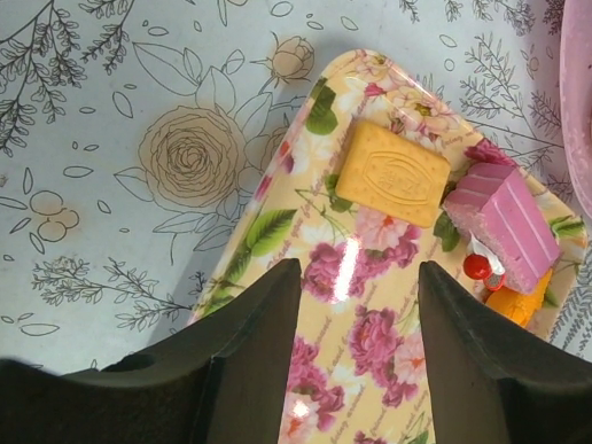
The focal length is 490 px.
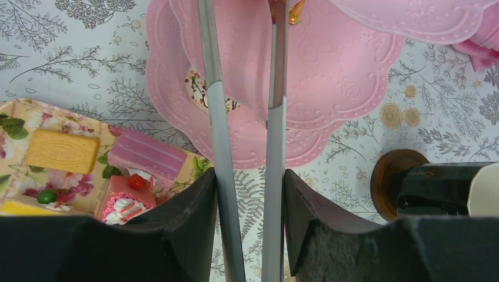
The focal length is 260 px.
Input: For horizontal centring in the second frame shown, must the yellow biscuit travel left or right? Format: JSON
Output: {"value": "right"}
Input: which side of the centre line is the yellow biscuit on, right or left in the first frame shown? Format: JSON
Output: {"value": "right"}
